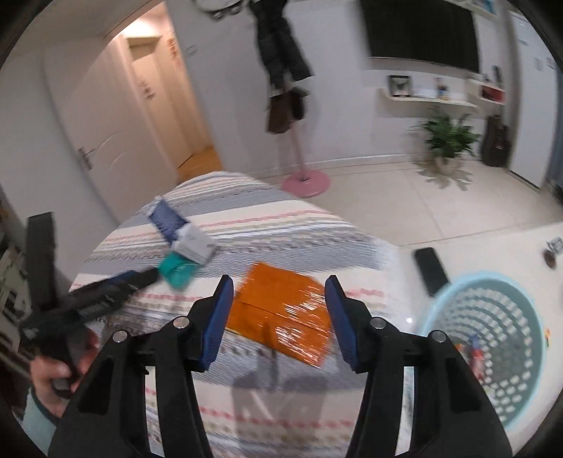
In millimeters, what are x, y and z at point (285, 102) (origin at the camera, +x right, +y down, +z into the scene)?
(26, -758, 1151)

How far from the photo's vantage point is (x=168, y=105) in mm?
2463

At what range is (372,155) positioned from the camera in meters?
1.633

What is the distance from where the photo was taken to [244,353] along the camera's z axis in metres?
0.177

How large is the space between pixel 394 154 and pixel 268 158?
1094 millimetres

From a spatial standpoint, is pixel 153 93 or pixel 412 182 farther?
pixel 153 93

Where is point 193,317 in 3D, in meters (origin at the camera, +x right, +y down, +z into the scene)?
(-0.038, 0.038, 0.082)

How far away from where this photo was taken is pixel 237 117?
1533mm

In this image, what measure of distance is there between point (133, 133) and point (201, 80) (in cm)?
88.4

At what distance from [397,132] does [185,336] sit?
1.882 metres

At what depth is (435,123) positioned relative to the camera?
1.200 meters

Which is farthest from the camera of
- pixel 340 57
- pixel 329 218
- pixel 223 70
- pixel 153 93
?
pixel 153 93

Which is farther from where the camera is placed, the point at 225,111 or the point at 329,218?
the point at 225,111

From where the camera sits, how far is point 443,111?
1203mm

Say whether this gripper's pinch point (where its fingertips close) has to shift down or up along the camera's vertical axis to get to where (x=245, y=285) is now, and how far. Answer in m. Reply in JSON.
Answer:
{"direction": "down", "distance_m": 0.023}

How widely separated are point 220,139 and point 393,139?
145.5cm

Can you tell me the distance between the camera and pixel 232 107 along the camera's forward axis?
58.04 inches

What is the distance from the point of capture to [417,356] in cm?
5.9

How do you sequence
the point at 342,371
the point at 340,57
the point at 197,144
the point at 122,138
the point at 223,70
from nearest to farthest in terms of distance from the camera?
the point at 342,371, the point at 340,57, the point at 223,70, the point at 122,138, the point at 197,144

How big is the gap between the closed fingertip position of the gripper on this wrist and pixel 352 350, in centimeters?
6.5

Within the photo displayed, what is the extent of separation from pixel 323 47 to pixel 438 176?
1.309 meters

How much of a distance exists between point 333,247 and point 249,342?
13.7 cm

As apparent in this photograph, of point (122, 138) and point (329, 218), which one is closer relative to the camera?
point (329, 218)

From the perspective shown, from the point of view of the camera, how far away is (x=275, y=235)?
0.905 ft

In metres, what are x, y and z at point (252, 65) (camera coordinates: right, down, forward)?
(-0.202, -1.170, 1.227)

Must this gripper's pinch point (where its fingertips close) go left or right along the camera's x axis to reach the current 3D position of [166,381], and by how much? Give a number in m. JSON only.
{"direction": "left", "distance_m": 0.036}

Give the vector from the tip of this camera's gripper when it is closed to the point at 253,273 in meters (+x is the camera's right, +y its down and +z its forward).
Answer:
(-0.030, 0.012, 0.098)
